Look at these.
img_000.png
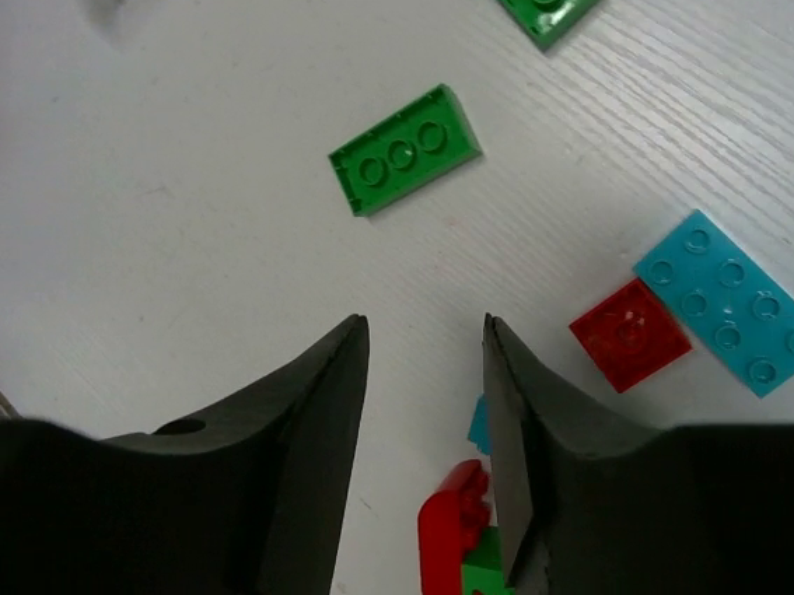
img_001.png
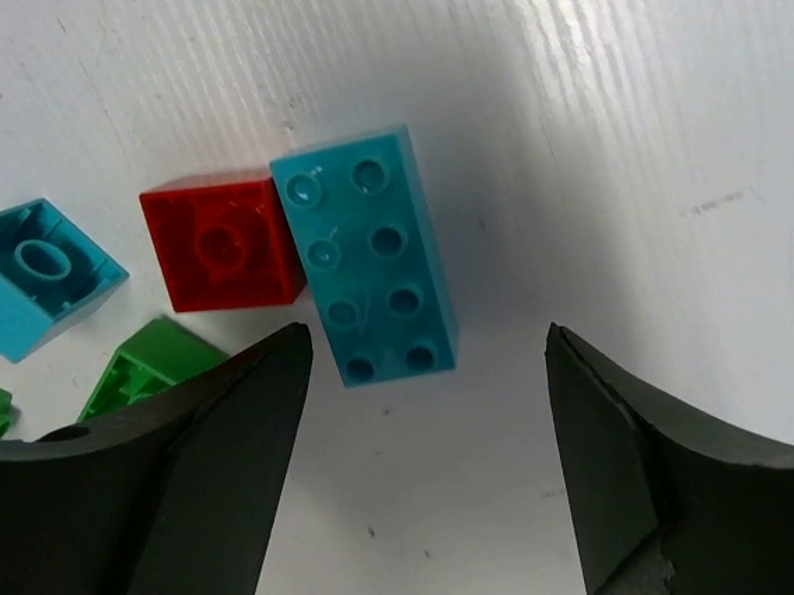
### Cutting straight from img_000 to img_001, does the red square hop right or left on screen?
left

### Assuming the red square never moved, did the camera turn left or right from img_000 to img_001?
right

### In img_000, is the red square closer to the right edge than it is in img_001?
yes

